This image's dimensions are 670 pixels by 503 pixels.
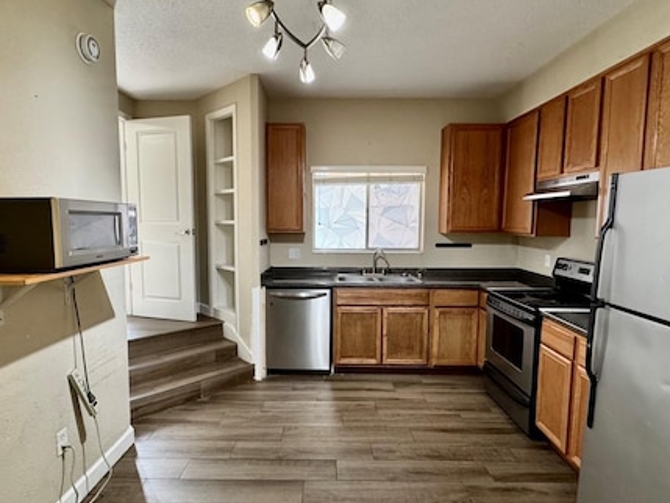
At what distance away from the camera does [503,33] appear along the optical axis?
274 cm

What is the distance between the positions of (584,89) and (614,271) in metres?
1.58

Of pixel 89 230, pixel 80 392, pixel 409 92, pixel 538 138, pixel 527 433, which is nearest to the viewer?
pixel 89 230

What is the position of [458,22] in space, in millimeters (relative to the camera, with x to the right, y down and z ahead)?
(769, -1433, 2581)

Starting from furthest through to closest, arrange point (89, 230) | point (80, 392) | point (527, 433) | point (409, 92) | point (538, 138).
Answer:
point (409, 92) → point (538, 138) → point (527, 433) → point (80, 392) → point (89, 230)

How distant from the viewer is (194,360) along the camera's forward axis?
3.47 metres

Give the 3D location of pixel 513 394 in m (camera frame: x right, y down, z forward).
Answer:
(1.29, 1.05, 2.96)

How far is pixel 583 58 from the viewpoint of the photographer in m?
2.82

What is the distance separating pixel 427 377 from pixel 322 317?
3.71ft

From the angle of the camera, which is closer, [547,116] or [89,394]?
[89,394]

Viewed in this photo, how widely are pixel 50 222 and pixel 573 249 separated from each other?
3347mm

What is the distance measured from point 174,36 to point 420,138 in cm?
251

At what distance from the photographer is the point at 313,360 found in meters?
3.75

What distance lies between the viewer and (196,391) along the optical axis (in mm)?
3241

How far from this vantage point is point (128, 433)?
2.53 m

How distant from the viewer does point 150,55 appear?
3028 mm

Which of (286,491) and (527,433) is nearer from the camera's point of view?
(286,491)

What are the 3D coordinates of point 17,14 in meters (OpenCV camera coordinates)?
(-1.32, -0.98, 1.65)

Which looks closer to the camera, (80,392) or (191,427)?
(80,392)

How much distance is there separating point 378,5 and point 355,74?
1.14 metres

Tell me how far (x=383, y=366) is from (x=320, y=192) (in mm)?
1876

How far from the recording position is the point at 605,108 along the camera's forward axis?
99.2 inches

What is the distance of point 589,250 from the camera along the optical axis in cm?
295
